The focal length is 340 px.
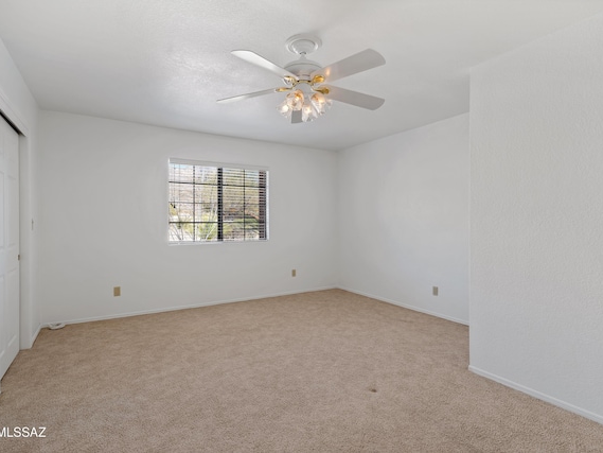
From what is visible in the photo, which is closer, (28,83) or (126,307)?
(28,83)

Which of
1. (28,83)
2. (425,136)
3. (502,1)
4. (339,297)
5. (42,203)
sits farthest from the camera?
(339,297)

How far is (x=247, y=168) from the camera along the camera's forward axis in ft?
16.5

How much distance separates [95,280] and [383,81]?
3.79m

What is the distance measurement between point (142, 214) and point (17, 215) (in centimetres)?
139

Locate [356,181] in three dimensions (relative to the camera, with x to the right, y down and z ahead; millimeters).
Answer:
(876, -711, 5483)

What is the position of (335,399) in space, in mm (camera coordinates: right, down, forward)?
(221, 1135, 2253)

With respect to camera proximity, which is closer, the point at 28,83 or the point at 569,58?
the point at 569,58

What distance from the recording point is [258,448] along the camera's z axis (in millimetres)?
1762

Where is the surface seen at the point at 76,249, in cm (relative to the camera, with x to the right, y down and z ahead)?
(-259, 27, 387)

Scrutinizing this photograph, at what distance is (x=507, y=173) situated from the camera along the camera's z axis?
2.49 m

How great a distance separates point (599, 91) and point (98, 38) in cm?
315

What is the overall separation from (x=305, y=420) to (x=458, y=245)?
114 inches

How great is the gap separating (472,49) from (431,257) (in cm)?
255

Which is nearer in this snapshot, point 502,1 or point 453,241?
point 502,1

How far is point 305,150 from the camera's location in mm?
5582

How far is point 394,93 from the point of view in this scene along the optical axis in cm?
328

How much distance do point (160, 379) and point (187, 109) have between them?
2648 millimetres

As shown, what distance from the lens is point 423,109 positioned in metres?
3.76

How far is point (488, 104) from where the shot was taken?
261 centimetres

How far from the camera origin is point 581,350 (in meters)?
2.13

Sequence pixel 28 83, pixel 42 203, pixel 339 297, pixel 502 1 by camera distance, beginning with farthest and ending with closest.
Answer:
pixel 339 297
pixel 42 203
pixel 28 83
pixel 502 1

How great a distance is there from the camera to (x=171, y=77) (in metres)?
2.83
